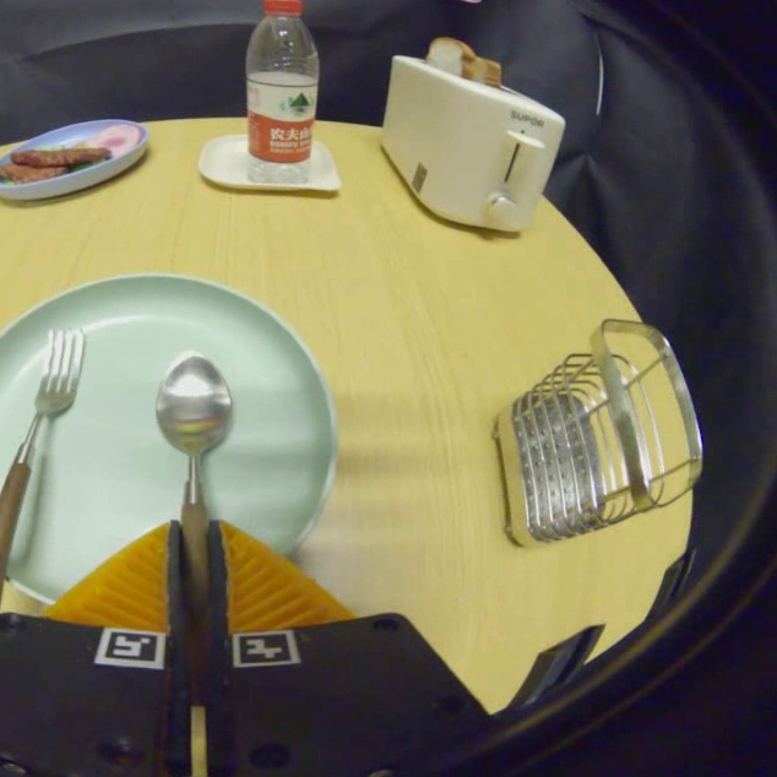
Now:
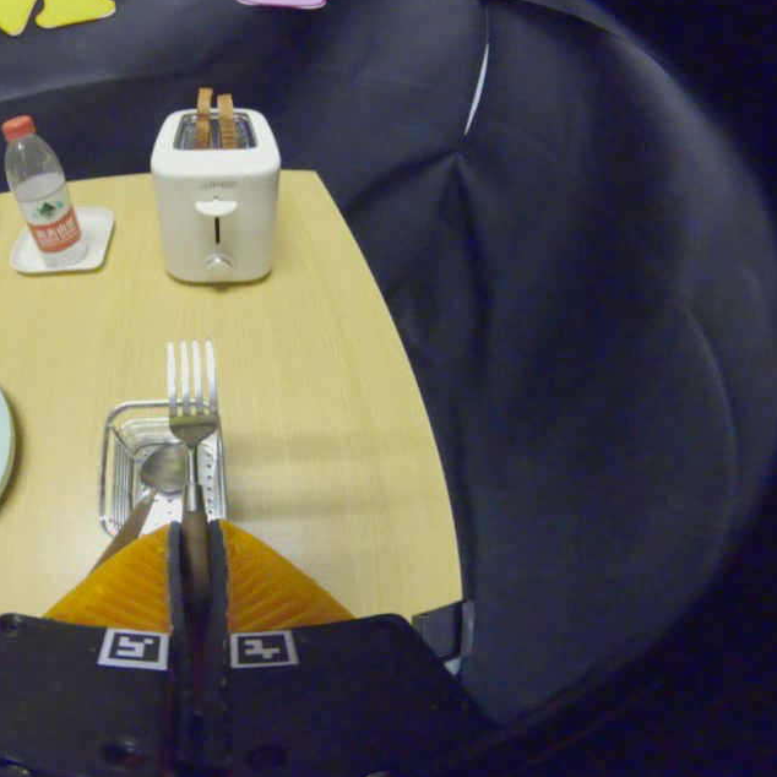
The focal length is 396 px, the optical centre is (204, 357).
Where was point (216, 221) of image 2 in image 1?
[514, 155]
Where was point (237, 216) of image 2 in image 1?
[536, 156]
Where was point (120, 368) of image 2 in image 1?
[422, 308]
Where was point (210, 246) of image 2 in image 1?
[496, 183]
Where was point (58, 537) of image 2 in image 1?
[403, 561]
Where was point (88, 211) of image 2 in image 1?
hidden
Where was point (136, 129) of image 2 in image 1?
hidden
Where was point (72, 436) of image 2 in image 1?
[394, 398]
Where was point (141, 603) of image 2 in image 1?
on the gripper
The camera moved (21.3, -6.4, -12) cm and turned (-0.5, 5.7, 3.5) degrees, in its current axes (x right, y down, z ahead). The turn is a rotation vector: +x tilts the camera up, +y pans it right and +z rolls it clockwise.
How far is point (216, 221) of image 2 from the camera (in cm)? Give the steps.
Match in image 1: (514, 155)
Lens distortion: too large to triangulate
Depth by eye ≈ 34.3 cm
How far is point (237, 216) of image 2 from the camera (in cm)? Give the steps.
Match in image 1: (536, 156)
Lens distortion: too large to triangulate
Depth by eye ≈ 33.8 cm
